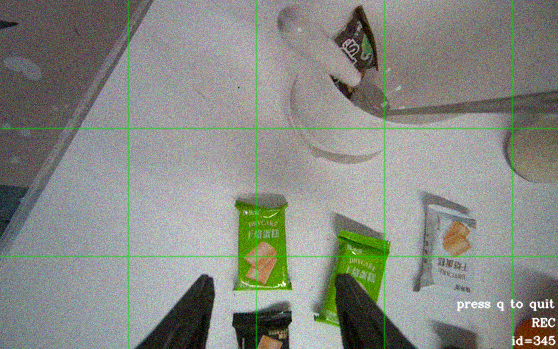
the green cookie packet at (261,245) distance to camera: 18.0 cm.
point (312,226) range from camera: 19.8 cm.
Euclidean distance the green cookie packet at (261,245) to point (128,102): 20.0 cm.
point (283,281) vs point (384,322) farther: Point (283,281).
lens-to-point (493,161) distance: 22.2 cm.
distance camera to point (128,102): 21.1 cm.
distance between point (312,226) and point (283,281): 5.5 cm.
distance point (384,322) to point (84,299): 24.4 cm.
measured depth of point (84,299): 17.6 cm.
